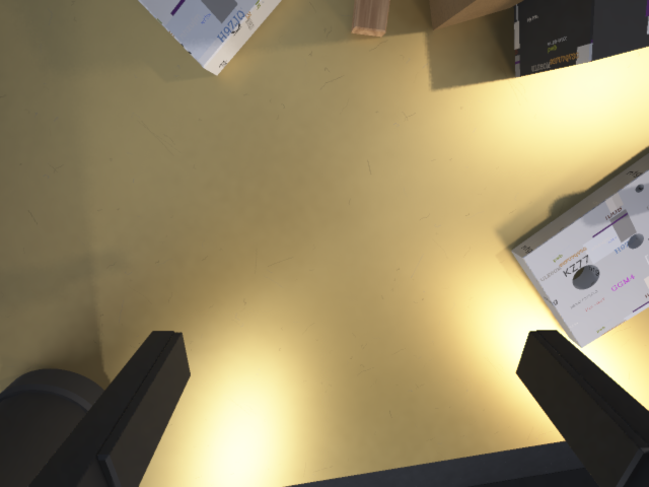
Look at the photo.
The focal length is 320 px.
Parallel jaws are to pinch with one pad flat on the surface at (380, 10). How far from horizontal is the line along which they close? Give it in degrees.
90

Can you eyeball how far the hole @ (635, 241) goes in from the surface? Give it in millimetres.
6

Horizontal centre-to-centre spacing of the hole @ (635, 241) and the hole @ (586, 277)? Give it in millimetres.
44

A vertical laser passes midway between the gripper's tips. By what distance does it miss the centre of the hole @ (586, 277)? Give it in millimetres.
222

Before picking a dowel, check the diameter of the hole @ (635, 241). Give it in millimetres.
13

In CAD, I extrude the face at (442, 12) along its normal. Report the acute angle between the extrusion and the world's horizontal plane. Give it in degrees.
0

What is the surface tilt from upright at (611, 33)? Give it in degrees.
90

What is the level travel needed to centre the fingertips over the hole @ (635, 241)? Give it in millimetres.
247

